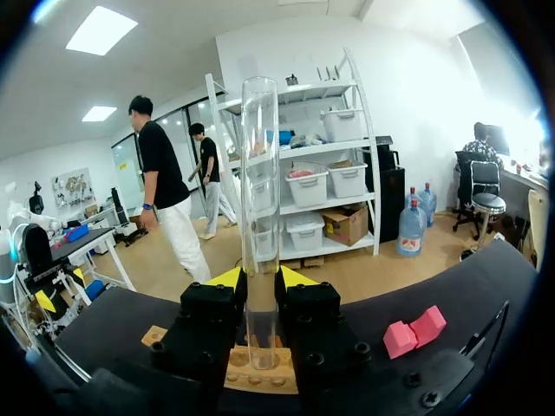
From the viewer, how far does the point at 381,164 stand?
4.803 ft

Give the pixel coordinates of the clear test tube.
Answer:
[261,173]

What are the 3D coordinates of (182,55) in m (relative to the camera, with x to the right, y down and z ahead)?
(-1.288, -2.258, 1.909)

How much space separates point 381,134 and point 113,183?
5.802 metres

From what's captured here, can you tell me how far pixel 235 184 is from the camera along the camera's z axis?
4.661ft

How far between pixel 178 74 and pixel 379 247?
3.843 meters

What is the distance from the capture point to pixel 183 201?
1.178 m

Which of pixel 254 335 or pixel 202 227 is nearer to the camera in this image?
pixel 254 335

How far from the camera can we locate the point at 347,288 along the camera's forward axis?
1.156m

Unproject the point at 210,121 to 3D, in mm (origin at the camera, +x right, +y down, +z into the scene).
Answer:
(-1044, -1491, 3073)

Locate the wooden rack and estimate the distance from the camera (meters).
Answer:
(235, 356), 0.133 meters

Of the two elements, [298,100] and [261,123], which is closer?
[261,123]

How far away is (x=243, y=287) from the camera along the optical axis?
0.092m

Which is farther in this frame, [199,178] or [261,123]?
[199,178]

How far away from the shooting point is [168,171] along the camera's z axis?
3.569 ft

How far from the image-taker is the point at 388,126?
150.8 centimetres

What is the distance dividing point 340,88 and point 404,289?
147.3 cm

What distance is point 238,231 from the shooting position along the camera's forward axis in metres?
2.638

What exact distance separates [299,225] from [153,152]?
47.80 inches
